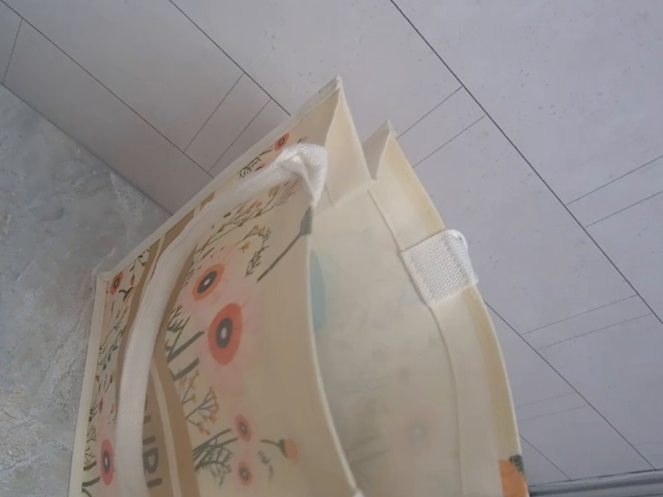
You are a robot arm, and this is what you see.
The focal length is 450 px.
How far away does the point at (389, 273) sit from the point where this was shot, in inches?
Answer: 12.4 inches
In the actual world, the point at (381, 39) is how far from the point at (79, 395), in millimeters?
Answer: 418 millimeters
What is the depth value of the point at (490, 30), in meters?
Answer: 0.462 meters
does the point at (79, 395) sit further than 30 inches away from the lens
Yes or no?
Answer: no
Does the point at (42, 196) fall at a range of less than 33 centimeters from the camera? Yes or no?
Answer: no
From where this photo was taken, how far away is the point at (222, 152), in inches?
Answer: 20.4 inches
